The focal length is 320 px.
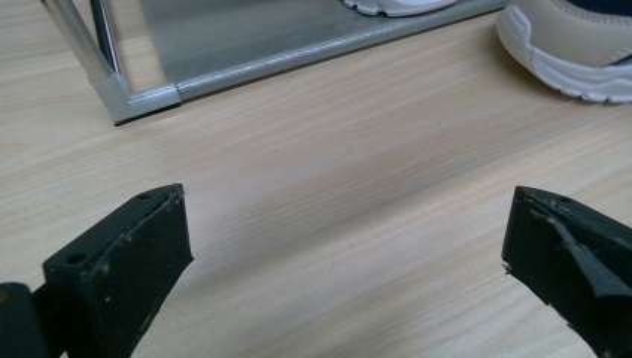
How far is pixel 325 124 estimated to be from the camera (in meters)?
0.176

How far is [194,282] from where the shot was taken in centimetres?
13.0

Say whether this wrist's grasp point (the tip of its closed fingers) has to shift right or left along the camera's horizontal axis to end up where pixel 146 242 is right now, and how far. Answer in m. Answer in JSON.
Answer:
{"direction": "left", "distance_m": 0.048}

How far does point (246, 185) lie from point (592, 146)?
18.7 cm

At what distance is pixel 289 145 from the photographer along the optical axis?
6.59 inches

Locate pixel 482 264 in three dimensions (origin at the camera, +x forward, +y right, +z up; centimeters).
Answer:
(13.9, 7.2, -3.7)

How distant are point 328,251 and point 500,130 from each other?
0.393 ft

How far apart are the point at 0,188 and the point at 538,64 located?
279mm

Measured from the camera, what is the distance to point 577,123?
0.185 meters

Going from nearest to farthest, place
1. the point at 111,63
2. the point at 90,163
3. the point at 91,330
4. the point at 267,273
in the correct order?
the point at 91,330
the point at 267,273
the point at 90,163
the point at 111,63

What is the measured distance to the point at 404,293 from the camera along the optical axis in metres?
0.132

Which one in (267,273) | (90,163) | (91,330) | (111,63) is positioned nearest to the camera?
(91,330)

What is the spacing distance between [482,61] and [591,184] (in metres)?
0.096

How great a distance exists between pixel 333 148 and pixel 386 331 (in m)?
0.089

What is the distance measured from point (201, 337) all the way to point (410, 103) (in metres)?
0.156

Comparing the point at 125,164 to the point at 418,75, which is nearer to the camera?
the point at 125,164

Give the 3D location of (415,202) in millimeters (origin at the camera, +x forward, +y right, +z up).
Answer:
(154, 47, -11)

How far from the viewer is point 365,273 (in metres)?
0.135

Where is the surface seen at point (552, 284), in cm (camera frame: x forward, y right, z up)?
(7.3, 5.3, -2.4)

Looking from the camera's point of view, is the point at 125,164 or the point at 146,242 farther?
the point at 125,164

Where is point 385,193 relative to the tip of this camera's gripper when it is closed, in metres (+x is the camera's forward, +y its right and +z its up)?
(0.042, 0.024, 0.001)

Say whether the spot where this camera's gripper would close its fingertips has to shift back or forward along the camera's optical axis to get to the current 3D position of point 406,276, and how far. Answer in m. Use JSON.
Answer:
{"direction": "forward", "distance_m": 0.022}

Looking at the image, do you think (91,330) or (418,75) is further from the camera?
(418,75)

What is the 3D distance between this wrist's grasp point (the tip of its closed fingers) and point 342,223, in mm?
35

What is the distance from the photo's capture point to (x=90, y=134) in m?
0.166

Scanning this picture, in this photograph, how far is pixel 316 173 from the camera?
0.523ft

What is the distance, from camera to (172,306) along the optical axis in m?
0.125
